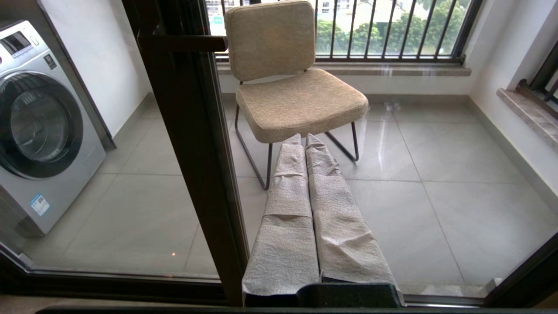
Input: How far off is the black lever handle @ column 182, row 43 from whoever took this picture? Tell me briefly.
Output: The depth is 0.3 m.
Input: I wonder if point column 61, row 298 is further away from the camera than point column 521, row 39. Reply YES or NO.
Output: NO.
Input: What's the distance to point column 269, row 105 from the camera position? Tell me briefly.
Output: Its depth is about 1.4 m.
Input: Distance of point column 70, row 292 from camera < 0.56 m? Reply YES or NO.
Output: NO.
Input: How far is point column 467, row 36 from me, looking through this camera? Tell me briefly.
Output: It's roughly 1.9 m from the lens.
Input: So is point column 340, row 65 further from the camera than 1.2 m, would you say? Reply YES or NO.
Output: YES.
